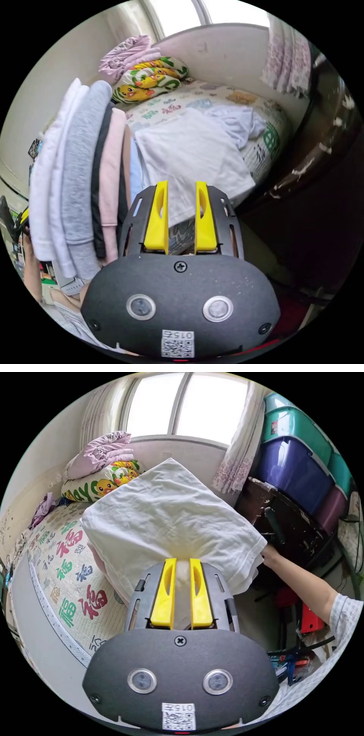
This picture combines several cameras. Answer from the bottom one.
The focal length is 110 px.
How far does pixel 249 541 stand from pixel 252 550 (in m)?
0.022

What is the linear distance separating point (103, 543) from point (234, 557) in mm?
232

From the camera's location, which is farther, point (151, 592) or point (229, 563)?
point (229, 563)

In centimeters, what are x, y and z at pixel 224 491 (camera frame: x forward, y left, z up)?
(67.2, -30.4, 49.1)

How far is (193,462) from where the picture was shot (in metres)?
0.667

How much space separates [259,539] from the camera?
18.2cm

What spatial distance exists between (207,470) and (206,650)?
3.339ft

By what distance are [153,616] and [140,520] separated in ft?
0.518

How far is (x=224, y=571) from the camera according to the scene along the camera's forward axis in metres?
0.151

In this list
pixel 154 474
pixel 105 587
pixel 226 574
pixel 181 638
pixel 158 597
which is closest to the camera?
pixel 181 638

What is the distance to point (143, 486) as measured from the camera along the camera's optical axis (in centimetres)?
19.0

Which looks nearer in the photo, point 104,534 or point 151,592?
point 151,592

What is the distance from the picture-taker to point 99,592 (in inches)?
10.21

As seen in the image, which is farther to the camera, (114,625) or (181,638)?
(114,625)

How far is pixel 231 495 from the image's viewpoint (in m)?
0.750

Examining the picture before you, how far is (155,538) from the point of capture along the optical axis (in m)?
0.165

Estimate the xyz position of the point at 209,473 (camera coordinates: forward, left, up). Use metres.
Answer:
(0.701, -0.217, 0.693)

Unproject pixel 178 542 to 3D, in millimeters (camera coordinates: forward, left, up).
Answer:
(167, 7, 24)

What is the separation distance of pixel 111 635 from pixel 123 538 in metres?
0.258

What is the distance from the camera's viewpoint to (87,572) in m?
0.285

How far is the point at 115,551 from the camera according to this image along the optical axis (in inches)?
6.53

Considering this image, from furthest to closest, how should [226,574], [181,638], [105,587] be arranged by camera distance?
[105,587] > [226,574] > [181,638]

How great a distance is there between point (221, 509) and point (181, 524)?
9.4 cm
